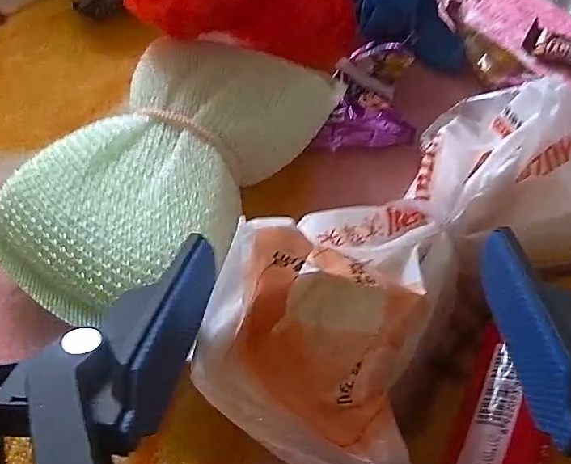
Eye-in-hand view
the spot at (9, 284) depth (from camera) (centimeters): 16.2
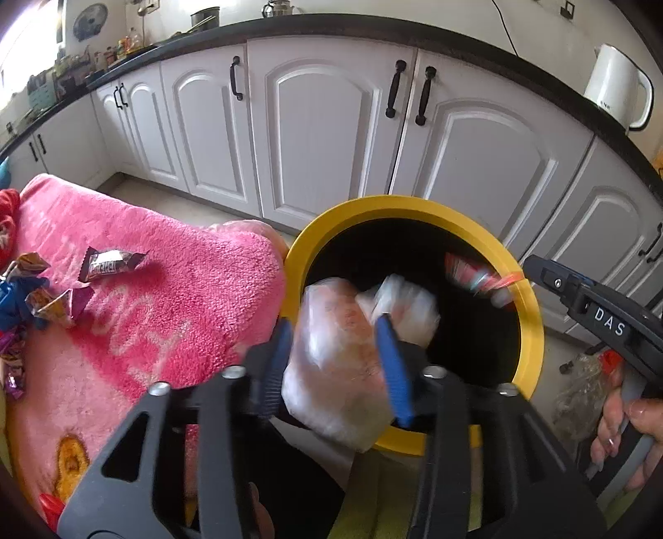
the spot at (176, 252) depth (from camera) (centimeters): 17.3
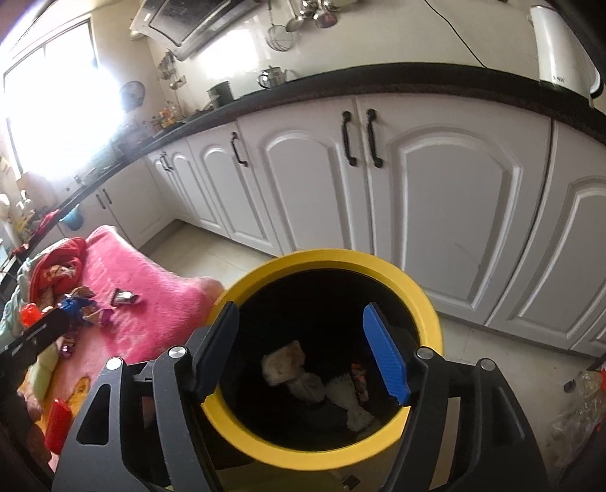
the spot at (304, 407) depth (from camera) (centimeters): 34.2
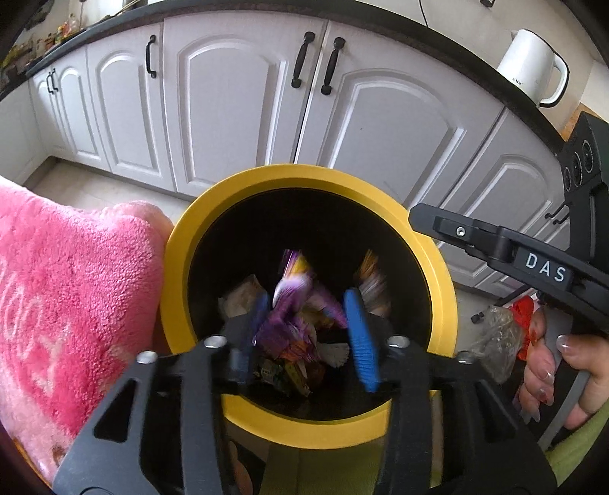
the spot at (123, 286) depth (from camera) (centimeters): 10.6
